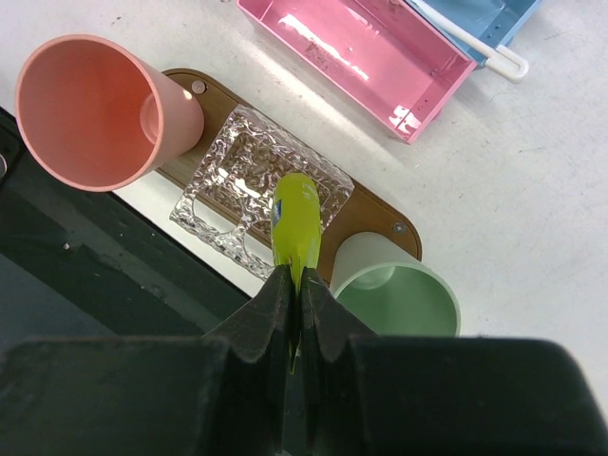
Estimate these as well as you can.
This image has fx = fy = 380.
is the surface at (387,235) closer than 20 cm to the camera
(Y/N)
N.
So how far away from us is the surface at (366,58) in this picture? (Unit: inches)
Approximately 13.3 in.
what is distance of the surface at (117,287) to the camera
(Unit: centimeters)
Approximately 41.1 cm.
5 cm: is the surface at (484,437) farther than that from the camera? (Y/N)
N.
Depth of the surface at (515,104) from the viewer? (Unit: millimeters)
Approximately 344 mm.
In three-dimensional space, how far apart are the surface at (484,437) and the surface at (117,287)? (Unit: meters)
Approximately 0.443 m.
